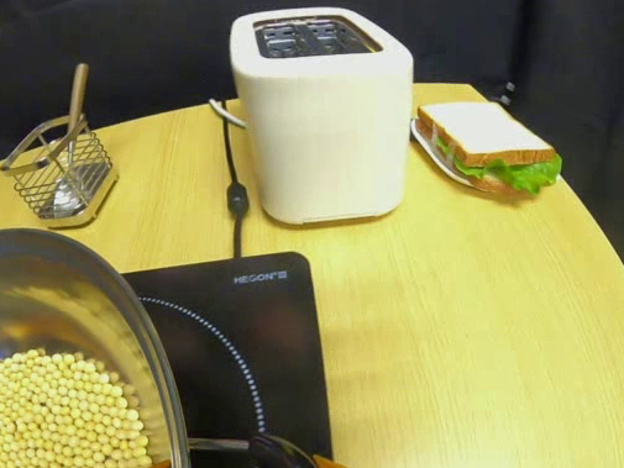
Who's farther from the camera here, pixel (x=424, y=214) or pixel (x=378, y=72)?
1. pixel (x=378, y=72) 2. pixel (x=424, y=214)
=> 2. pixel (x=424, y=214)
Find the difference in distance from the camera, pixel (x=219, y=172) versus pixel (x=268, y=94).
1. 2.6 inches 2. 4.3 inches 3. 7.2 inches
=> 3. 7.2 inches
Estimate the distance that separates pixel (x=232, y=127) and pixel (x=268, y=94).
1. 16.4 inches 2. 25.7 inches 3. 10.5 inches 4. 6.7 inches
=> 3. 10.5 inches
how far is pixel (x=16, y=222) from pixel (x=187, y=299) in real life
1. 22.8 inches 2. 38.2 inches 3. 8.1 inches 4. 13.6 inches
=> 4. 13.6 inches
